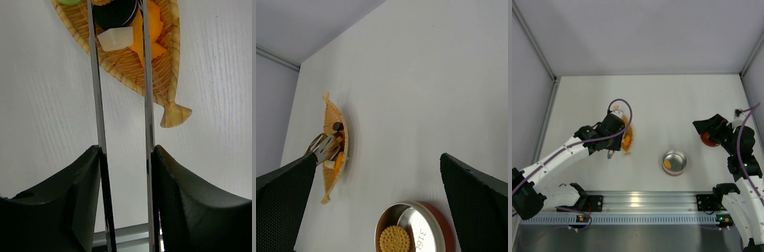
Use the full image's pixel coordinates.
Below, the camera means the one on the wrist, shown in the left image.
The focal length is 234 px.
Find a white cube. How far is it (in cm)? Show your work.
Position in the image: (114, 39)
Edges: (98, 41), (132, 37)
Size in pixels = sqrt((132 - 98)**2 + (41 - 37)**2) = 34 px
Actual size ~ 3.2 cm
Distance = focal length * actual size / size in pixels = 234 * 3.2 / 34 = 22.0 cm
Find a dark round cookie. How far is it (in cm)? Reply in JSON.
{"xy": [116, 13], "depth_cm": 21.1}
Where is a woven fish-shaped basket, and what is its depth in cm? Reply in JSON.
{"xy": [160, 72], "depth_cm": 22.8}
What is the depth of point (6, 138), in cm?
27.9
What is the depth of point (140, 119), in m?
0.275
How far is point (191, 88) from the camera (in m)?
0.265
